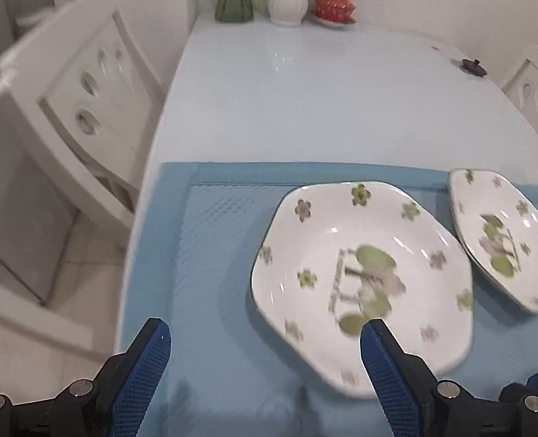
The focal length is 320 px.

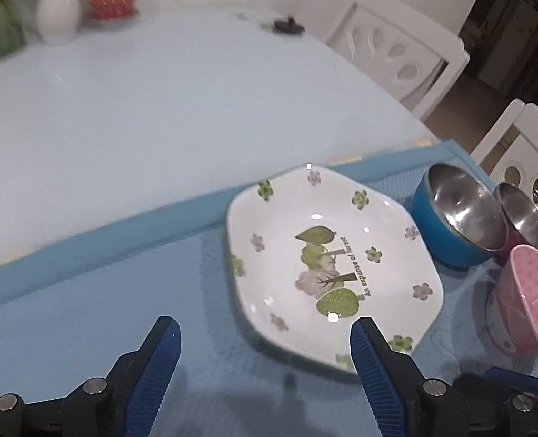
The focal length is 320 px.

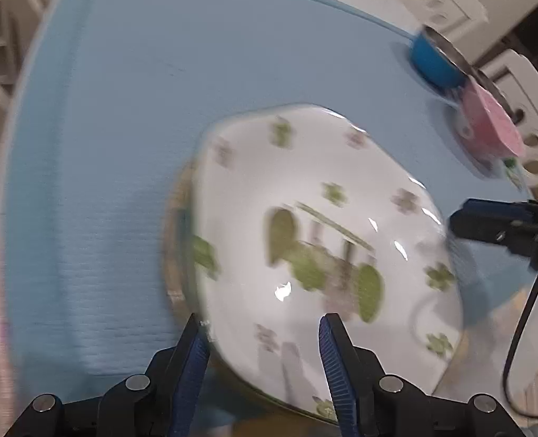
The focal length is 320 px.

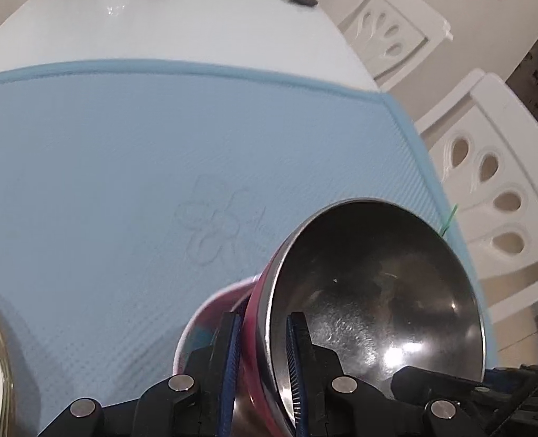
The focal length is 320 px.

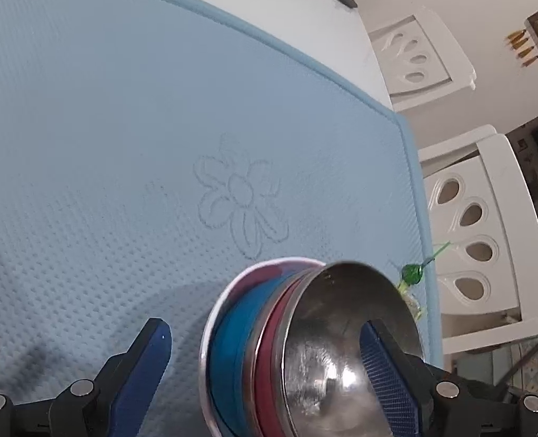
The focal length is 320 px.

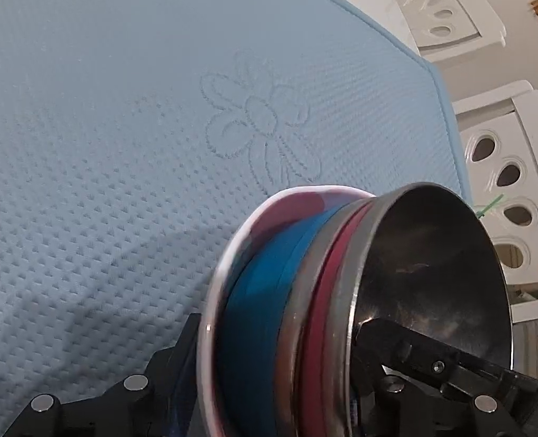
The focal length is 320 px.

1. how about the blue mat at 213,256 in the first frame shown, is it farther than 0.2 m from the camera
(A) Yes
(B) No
(A) Yes
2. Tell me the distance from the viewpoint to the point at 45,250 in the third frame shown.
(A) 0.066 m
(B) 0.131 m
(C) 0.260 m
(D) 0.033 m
(B) 0.131 m
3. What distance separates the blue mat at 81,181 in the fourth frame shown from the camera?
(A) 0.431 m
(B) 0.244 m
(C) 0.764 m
(B) 0.244 m
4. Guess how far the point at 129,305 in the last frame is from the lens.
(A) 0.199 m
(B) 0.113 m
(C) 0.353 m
(B) 0.113 m
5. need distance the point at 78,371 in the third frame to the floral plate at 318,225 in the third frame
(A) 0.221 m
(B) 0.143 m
(B) 0.143 m
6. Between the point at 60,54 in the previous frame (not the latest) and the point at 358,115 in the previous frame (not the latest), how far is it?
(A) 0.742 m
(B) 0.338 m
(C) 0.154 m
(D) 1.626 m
(B) 0.338 m
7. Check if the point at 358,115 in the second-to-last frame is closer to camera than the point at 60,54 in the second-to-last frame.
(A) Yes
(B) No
(B) No
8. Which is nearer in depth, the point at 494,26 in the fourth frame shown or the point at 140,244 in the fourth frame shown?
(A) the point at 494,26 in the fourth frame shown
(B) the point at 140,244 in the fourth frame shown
(B) the point at 140,244 in the fourth frame shown
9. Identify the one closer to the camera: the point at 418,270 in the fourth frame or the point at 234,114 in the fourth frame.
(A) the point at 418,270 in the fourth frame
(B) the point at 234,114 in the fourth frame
(A) the point at 418,270 in the fourth frame
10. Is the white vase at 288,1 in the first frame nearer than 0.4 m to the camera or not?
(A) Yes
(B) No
(B) No
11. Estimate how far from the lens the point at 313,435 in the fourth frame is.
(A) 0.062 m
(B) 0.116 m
(A) 0.062 m
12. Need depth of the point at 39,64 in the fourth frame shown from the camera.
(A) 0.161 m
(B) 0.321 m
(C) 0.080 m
(B) 0.321 m
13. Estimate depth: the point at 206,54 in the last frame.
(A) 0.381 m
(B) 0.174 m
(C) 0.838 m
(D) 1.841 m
(B) 0.174 m
